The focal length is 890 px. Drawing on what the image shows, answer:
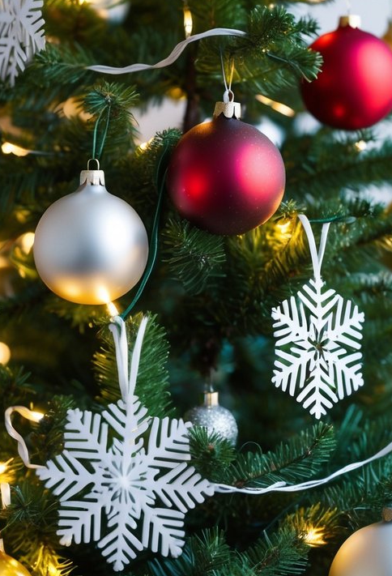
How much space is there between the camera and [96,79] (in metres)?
0.76

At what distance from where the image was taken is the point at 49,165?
812mm

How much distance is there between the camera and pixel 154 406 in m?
0.68

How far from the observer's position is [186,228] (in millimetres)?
682

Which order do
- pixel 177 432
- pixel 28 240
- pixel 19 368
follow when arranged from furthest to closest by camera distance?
pixel 28 240 > pixel 19 368 > pixel 177 432

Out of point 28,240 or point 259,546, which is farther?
point 28,240

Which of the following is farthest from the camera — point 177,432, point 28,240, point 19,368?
point 28,240

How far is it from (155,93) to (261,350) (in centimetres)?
29

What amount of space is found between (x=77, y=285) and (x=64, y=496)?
147 millimetres

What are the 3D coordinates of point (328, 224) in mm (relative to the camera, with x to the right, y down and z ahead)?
(107, -52, 717)

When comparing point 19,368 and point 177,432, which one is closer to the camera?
point 177,432

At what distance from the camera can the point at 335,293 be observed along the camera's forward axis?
2.41 ft

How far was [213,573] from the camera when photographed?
0.65 meters

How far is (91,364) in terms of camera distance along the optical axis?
35.6 inches

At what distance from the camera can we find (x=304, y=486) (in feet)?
2.32

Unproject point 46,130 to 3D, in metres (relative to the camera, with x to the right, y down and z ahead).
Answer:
(-0.15, -0.15, 0.87)

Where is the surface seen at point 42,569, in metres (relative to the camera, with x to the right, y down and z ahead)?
(-0.12, 0.21, 0.69)

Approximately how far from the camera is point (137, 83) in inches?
32.2

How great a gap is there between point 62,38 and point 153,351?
1.23 ft

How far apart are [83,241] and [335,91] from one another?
274 millimetres

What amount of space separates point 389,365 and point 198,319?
8.5 inches

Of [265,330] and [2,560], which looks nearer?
[2,560]

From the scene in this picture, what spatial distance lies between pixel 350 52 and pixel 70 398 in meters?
0.37
